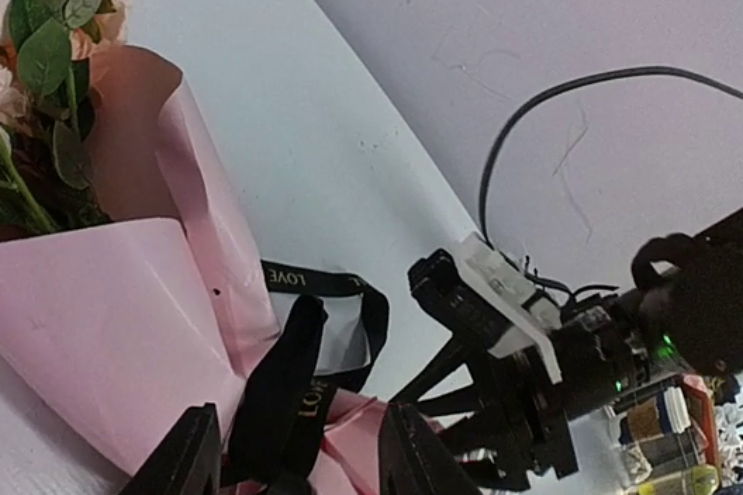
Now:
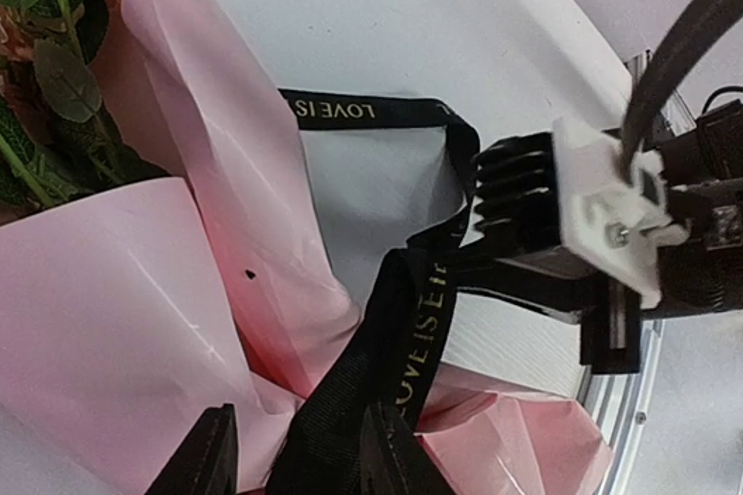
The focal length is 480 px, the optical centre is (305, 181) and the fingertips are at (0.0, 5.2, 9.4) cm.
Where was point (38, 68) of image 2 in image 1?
[56, 142]
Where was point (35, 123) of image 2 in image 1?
[38, 184]
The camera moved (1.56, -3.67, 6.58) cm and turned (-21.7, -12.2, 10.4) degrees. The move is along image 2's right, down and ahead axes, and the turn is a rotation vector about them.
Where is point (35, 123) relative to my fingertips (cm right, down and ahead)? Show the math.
Same point in image 1: (38, 184)
Lens distortion: noticeable, but triangulation still works here
Without the rotation = (38, 184) rotated by (21.7, 12.2, -10.4) degrees = (138, 42)
Parallax in x = 138 - 35 = 103 px
Pixels from centre = 138 - 305 = -167 px
Depth = (focal length · move right - pixels from centre · move ahead) / parallax = (480 · 1.56 - (-167) · 6.58) / 103 = (748.8 - (-1098.86)) / 103 = 1847.66 / 103 = 17.9 cm
Right of the camera ≈ -11.3 cm
Down from the camera ≈ -2.5 cm
From the fingertips = (right, down, depth) - fingertips = (-11.3, -2.5, 17.9) - (0.0, 5.2, 9.4) = (-11.3, -7.7, 8.5) cm
Is that point where the fingertips would close? no
